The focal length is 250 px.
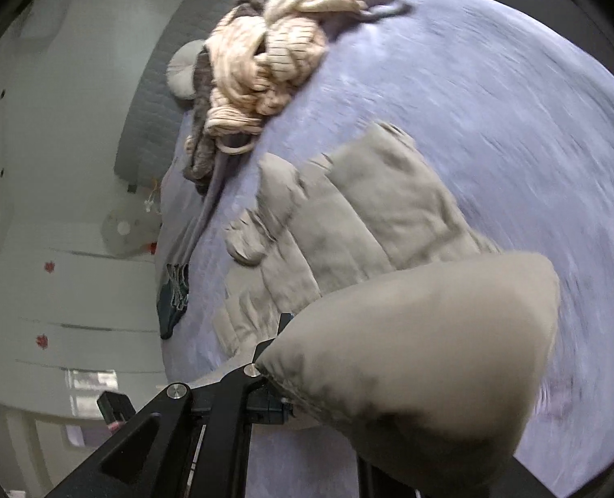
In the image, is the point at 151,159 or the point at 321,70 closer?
the point at 321,70

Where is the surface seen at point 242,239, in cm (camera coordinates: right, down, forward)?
(-12.0, -1.9, 45.6)

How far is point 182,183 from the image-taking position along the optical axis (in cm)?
110.7

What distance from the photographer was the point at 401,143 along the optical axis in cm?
24.7

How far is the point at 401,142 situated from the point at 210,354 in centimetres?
58.4

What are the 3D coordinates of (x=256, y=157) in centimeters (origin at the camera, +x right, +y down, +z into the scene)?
(-12.2, -22.1, 57.2)

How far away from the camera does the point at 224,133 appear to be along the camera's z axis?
0.537 m

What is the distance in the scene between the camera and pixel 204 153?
0.592 meters

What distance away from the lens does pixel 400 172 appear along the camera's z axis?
0.238 meters

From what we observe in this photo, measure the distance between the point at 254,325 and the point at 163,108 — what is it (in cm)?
154.8

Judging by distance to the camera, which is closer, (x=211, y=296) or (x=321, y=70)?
(x=321, y=70)

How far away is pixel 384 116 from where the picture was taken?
317mm

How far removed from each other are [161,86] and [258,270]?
4.794 feet

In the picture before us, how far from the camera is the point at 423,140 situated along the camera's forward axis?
267 millimetres

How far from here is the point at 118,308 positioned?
1.586 metres

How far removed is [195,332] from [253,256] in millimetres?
399

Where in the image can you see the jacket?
[420, 371]

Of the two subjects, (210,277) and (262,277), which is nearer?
(262,277)
